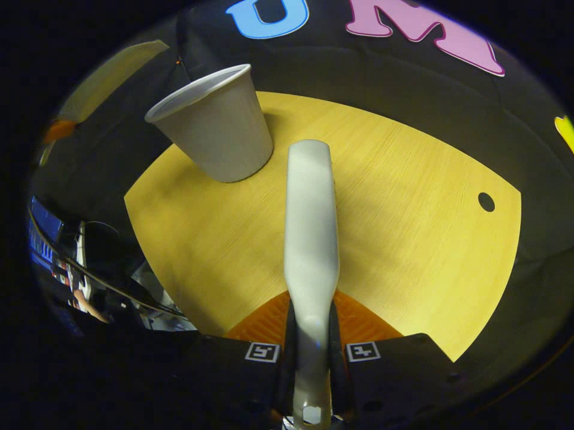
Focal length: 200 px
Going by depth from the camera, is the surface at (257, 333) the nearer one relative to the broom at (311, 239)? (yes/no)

Yes.

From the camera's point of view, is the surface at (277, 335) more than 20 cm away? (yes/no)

No.

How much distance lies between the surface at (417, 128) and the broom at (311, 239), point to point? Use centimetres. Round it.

44 cm.

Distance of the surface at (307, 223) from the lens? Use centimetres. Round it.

12 cm.

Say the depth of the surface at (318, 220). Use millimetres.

117 mm.

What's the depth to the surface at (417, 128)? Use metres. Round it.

0.33 m.

